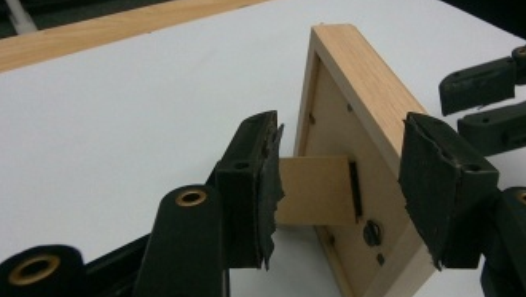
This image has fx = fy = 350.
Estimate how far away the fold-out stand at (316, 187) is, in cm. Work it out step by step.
True span ~ 3.7 cm
Edges: (316, 155), (316, 224)
Span in the image = 224 - 155 = 69 px
Distance = focal length * true span / span in the image = 350 * 3.7 / 69 = 18.8 cm
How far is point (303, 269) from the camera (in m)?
0.21
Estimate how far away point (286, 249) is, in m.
0.22
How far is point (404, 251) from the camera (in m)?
0.13
